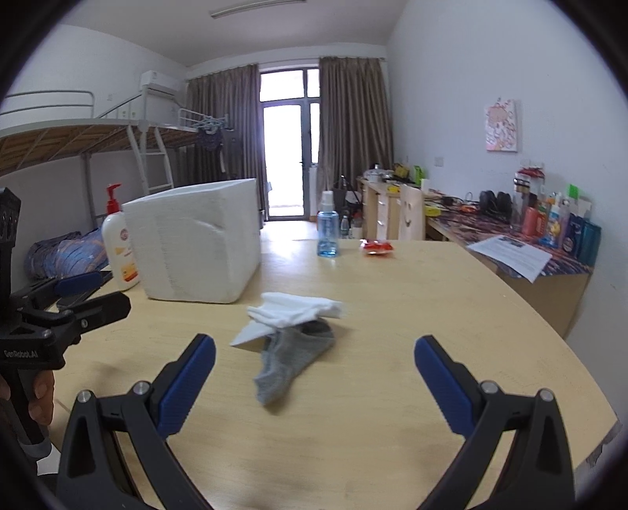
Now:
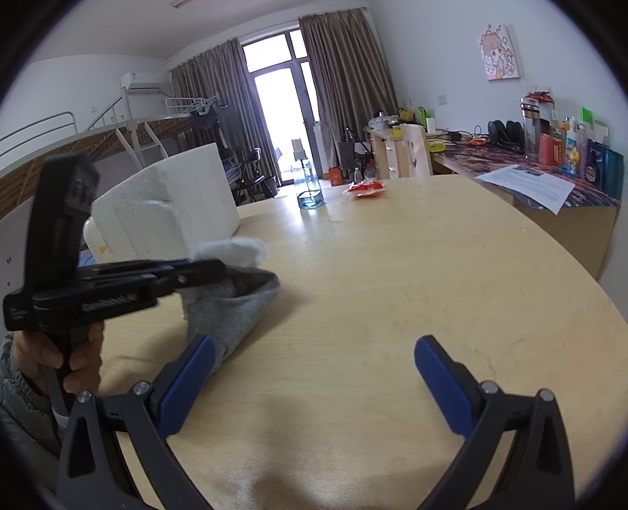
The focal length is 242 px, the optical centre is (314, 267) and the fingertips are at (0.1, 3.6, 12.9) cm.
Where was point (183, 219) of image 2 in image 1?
[230, 248]
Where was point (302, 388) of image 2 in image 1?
[341, 409]
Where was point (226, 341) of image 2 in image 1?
[294, 367]
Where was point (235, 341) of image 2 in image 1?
[299, 368]
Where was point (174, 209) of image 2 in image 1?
[225, 237]
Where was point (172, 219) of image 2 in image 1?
[221, 246]
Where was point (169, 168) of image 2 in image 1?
[229, 196]
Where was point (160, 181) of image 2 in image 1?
[219, 207]
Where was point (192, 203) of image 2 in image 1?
[237, 234]
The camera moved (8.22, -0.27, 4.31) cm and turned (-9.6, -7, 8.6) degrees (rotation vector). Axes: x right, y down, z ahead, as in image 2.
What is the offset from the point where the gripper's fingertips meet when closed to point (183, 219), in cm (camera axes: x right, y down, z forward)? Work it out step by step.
Same point in image 1: (230, 248)
Lens distortion: too large to triangulate
Estimated depth ≈ 26.3 cm
Right of the camera ≈ -16.1 cm
Down from the camera ≈ -5.9 cm
From the fingertips = (right, down, depth) - fingertips = (-16.1, -5.9, 26.3) - (0.1, 3.6, 12.9) = (-16.2, -9.5, 13.4) cm
Between the fingers? no
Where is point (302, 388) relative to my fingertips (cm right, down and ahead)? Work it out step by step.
Same point in image 1: (341, 409)
Lens distortion: too large to triangulate
Estimated depth ≈ 14.2 cm
Right of the camera ≈ -0.7 cm
Down from the camera ≈ 7.9 cm
From the fingertips = (right, down, depth) - fingertips = (-0.7, 7.9, 14.2) - (0.1, 3.6, 12.9) = (-0.8, 4.3, 1.3) cm
Between the fingers? no
